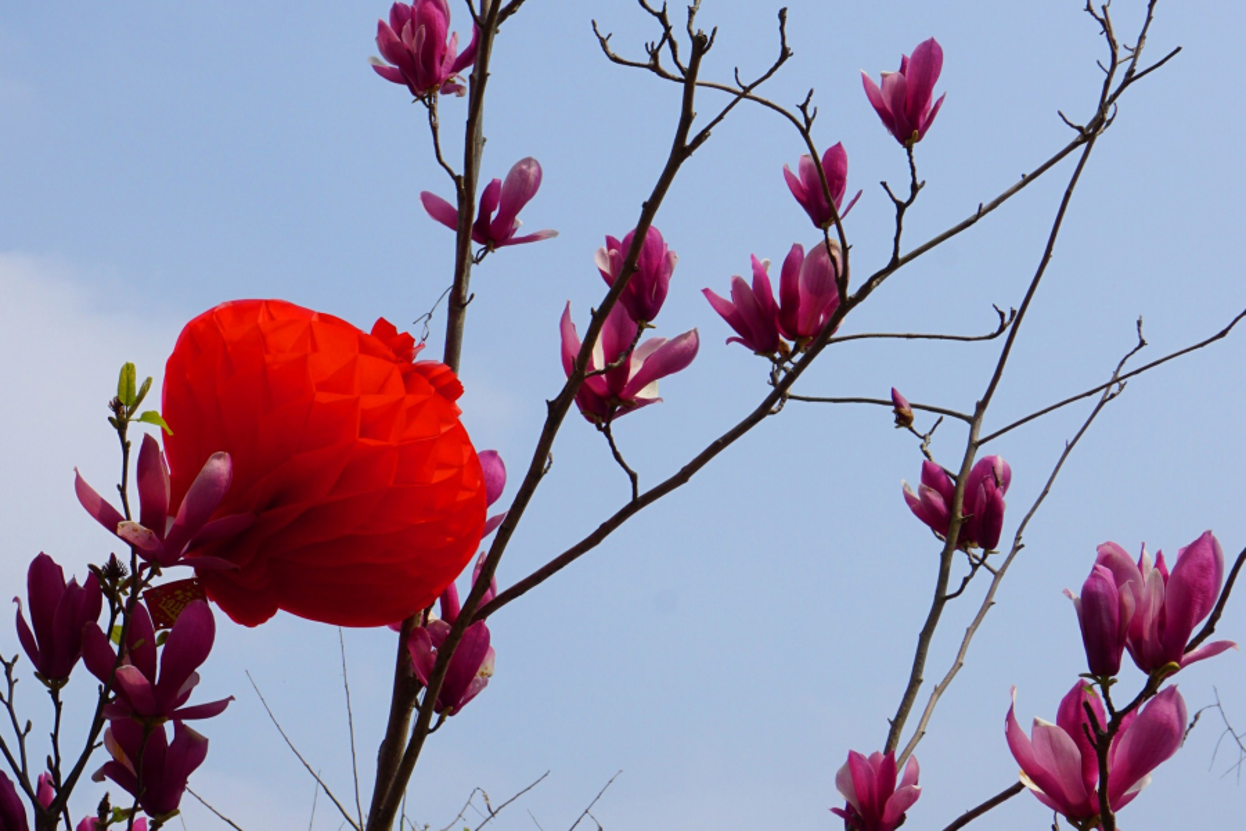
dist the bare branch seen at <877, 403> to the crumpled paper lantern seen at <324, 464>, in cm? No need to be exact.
60 cm
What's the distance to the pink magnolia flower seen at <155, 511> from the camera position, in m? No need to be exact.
0.86 m
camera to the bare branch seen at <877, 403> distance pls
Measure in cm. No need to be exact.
131 cm
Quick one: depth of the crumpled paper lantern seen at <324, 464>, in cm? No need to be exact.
87 cm
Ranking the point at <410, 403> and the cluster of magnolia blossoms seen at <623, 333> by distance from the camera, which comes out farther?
the cluster of magnolia blossoms seen at <623, 333>
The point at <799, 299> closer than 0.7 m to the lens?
no
